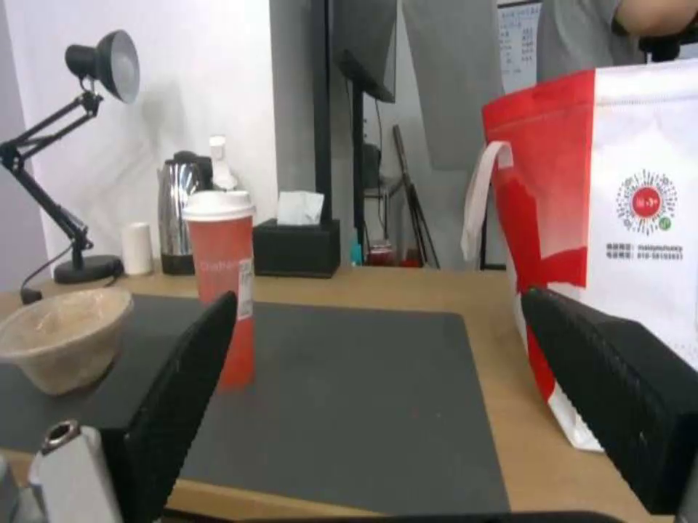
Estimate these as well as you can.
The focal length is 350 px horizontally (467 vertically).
Pick the farther one: the white lid near 219,206 or the takeout bag near 619,217. the white lid
Let me know the depth of the spot at 547,426. 397 millimeters
what depth is the spot at 313,180 at 1233 millimeters
what depth is the spot at 24,391 at 470 millimeters
Is the camera more than 740 millimeters away from the spot at 337,124? Reply YES or NO. YES
How far from the camera would you say the spot at 93,181 is? 1134 millimeters
Check whether the spot at 488,309 lies at a greater depth than the spot at 274,269. Reply YES or NO. NO
Please determine how far apart the takeout bag near 619,217 and the white lid near 219,206 are. 420 millimeters
